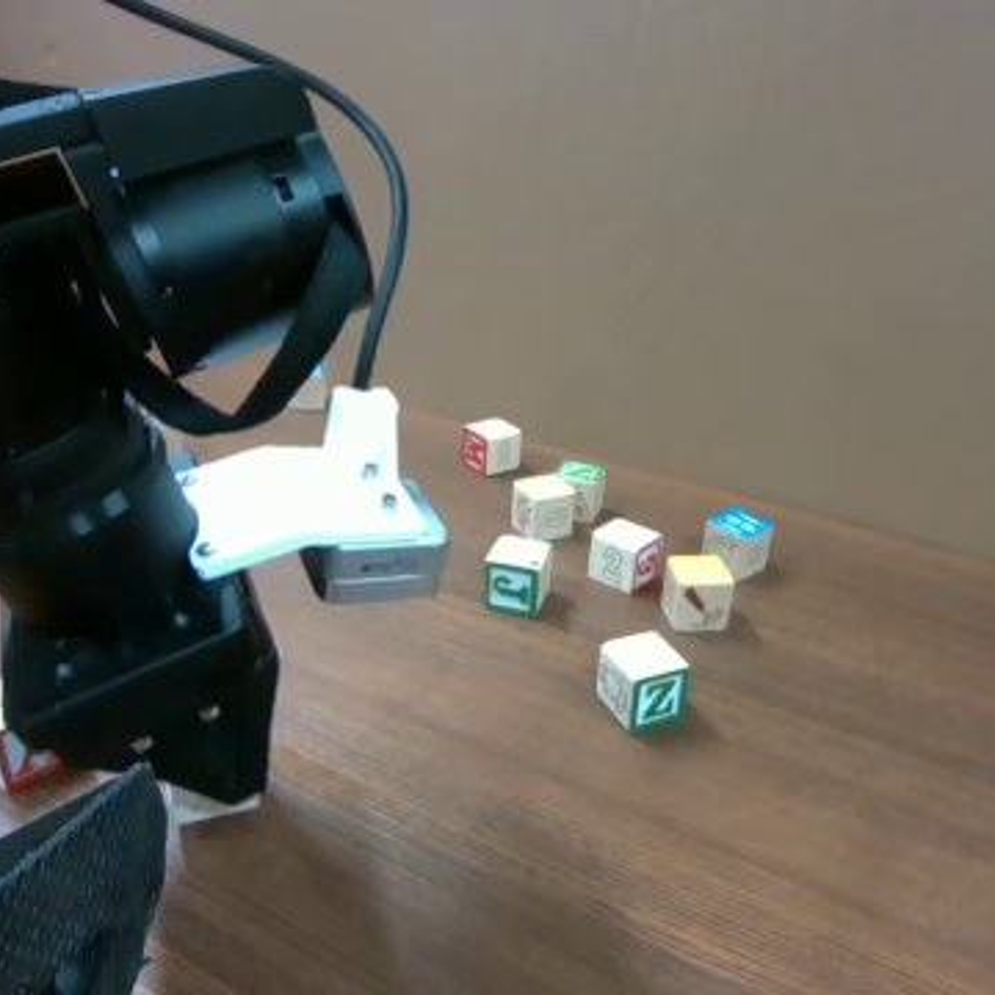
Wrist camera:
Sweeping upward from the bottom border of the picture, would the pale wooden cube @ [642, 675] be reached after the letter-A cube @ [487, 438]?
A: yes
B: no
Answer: B: no
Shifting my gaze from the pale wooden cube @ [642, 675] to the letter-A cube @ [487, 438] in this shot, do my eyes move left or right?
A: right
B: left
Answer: B: left
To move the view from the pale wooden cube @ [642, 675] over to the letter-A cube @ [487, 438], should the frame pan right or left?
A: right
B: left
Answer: B: left
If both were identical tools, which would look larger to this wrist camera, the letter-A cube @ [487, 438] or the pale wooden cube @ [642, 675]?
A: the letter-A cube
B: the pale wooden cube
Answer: B: the pale wooden cube
